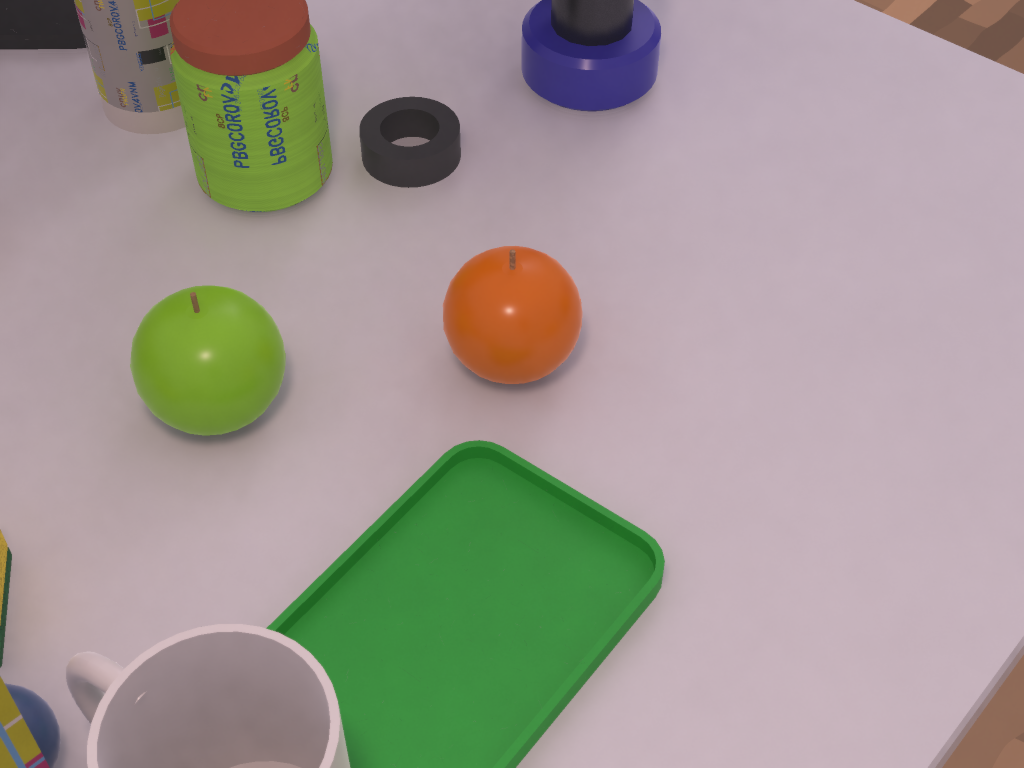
The tray located at column 472, row 612: more than 800 mm from the lens or not?
Nope
Going by depth from the camera, is the mug located at column 210, row 704 the nearer one relative to pixel column 308, row 635?
Yep
How far is the jar located at column 252, row 100 from me, looking through this camera? (in mm)
676 mm
Checking: how far is pixel column 981, row 231 from my camera right now? (in mm)
727 mm
Camera distance of pixel column 214, row 580? (in mm)
584 mm
Seen from the camera, which is farther off, pixel column 923, row 138 or pixel column 389, row 566?
Pixel column 923, row 138
the camera and pixel column 697, row 437 more than 280 mm apart?
Yep
